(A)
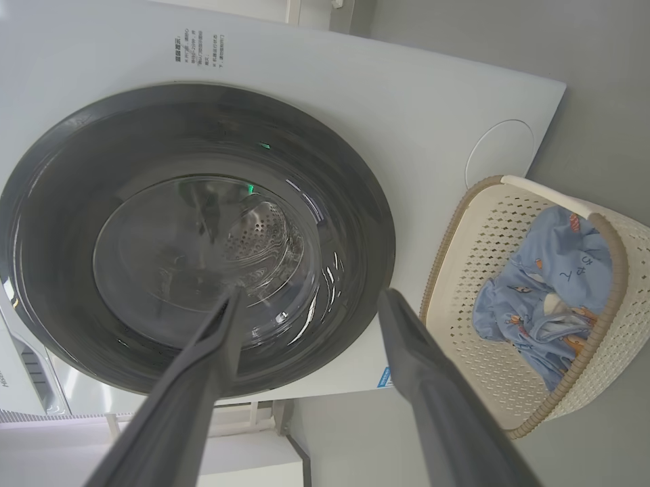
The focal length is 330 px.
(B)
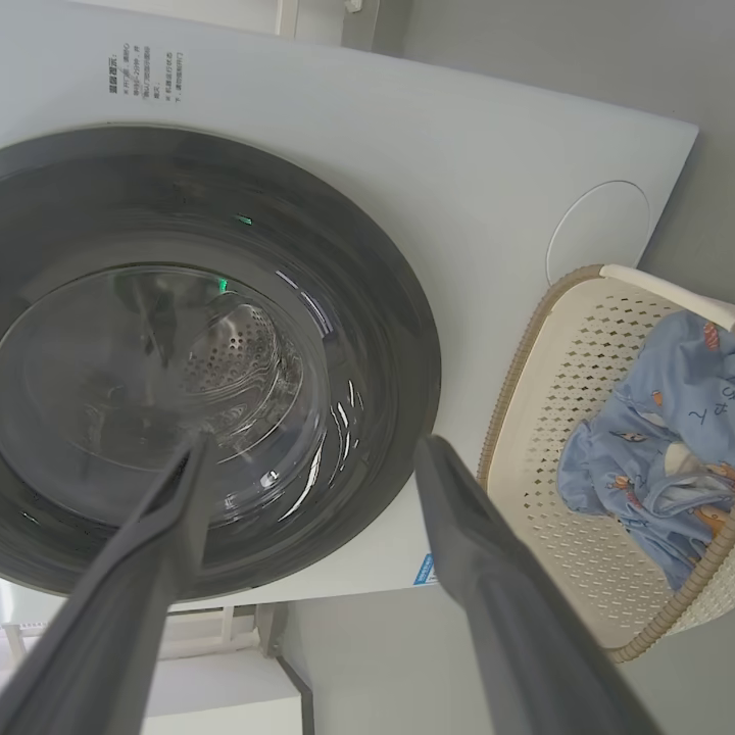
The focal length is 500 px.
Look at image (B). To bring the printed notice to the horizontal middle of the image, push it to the right.
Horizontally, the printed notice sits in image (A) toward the left.
